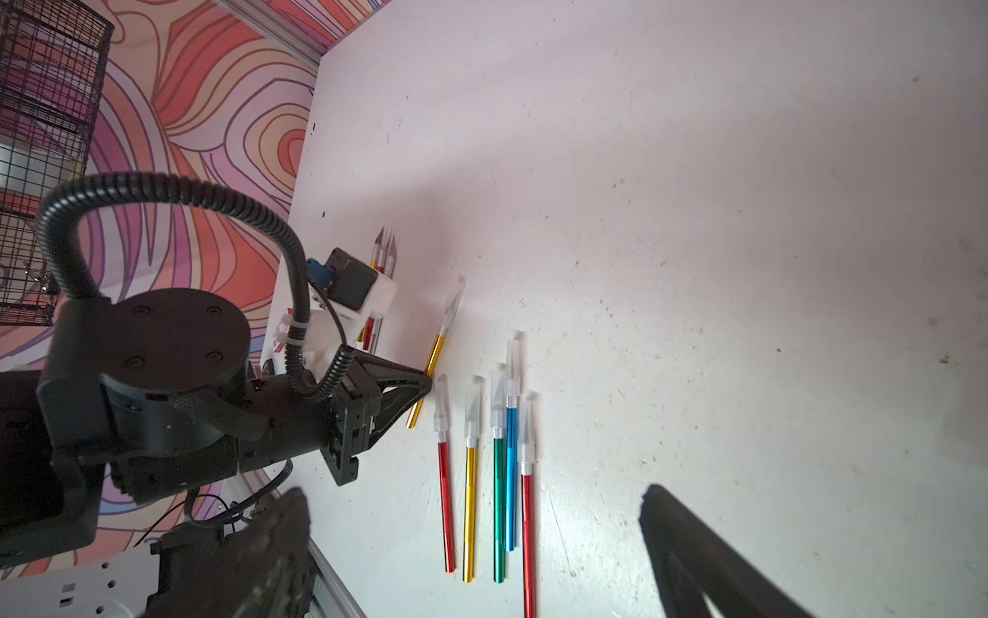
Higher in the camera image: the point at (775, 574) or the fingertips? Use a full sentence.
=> In the camera image, the fingertips appear higher than the point at (775, 574).
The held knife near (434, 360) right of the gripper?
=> no
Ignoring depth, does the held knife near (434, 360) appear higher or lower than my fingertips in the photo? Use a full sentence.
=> In the photo, the held knife near (434, 360) appears higher than the fingertips.
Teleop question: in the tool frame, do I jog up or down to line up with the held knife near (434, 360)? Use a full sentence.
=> For pointing at the held knife near (434, 360), the required vertical shift in the gripper frame is down.
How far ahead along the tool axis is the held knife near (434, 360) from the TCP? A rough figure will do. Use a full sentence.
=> Along the gripper's pointing direction, the held knife near (434, 360) lies ahead of the fingertips by 8 inches.
